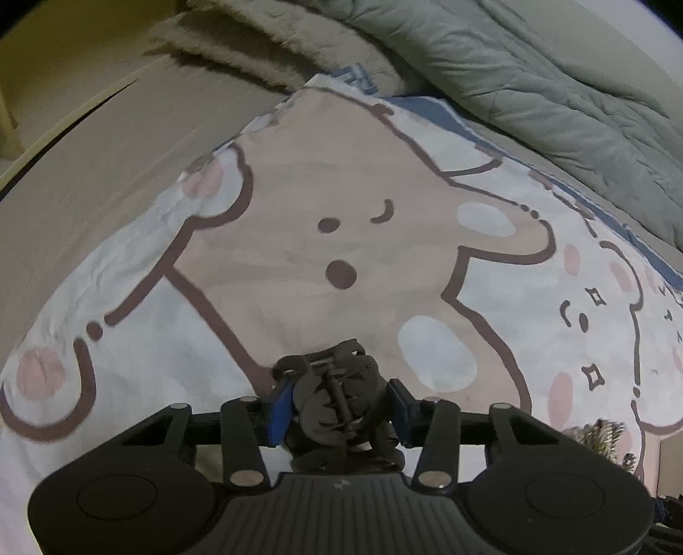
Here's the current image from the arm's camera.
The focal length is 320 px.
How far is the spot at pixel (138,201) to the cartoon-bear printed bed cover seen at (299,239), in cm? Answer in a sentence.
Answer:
I get 18.1 centimeters.
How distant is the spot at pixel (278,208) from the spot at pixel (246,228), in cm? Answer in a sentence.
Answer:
That's roughly 3.5 centimeters.
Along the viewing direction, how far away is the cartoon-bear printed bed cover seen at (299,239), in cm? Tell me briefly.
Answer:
Somewhere near 25.4 centimeters.
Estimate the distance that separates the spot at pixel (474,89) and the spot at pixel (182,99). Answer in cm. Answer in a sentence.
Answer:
It's about 47.3 centimeters.
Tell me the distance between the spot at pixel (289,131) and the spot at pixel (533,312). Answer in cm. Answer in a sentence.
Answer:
The distance is about 30.1 centimeters.
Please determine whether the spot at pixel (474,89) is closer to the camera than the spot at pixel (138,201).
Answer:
No
